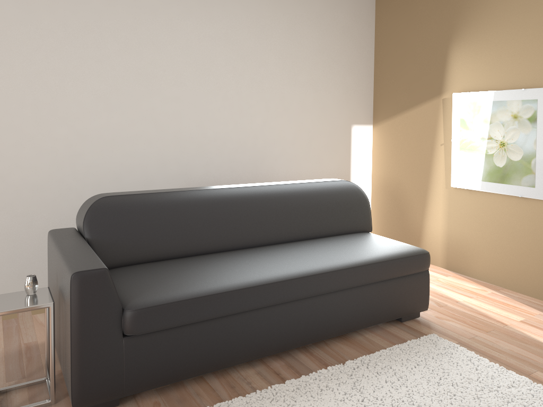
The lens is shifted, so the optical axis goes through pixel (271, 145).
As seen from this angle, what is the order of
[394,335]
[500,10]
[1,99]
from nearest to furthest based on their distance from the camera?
1. [394,335]
2. [1,99]
3. [500,10]

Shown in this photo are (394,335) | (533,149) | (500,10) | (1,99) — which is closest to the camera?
(394,335)

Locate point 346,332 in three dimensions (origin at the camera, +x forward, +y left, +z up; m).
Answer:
(2.73, -0.44, -1.09)

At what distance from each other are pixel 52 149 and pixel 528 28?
11.9 ft

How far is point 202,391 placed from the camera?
2.22 metres

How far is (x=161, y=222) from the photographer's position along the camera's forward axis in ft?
9.10

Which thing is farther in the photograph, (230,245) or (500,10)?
(500,10)

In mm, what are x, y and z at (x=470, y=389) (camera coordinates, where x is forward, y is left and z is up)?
(2201, -939, -1149)

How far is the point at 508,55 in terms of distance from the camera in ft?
11.9

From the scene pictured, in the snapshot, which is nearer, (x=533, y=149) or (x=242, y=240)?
(x=242, y=240)

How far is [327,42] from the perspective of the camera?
15.0ft

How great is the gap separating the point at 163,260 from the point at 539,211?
2715mm

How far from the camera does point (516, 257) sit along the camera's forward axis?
3604 millimetres

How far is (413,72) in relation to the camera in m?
4.45

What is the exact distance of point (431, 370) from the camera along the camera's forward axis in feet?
7.78

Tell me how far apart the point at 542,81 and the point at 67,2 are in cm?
349

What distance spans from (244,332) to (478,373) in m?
1.20

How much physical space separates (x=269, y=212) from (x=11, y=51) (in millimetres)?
2078

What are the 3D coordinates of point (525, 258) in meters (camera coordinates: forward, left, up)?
(3.54, -1.93, -0.85)

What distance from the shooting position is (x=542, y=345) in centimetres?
273

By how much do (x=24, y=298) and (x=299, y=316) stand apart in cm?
136

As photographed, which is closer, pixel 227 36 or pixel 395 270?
pixel 395 270

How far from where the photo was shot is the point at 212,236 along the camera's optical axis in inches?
114
